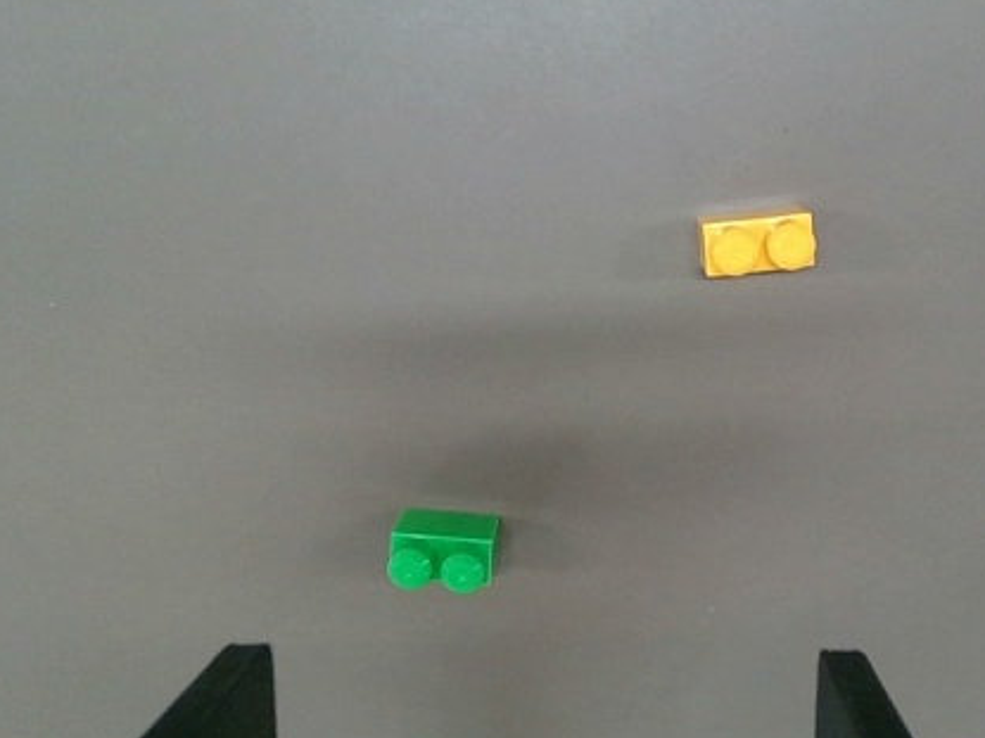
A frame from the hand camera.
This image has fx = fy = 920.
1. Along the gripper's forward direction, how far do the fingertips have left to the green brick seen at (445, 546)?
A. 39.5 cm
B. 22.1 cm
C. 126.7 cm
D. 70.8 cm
A
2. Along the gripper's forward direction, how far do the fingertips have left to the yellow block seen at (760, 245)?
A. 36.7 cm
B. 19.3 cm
A
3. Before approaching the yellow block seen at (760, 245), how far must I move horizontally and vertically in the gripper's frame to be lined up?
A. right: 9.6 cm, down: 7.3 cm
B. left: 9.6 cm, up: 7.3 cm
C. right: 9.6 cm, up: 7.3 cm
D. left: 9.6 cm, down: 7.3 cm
C
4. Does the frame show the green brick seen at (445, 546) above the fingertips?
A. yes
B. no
A
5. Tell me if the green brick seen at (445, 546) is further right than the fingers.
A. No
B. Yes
A
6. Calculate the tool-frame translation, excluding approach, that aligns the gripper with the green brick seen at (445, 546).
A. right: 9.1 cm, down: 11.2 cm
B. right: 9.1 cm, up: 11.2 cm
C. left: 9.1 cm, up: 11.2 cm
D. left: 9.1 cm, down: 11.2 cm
D
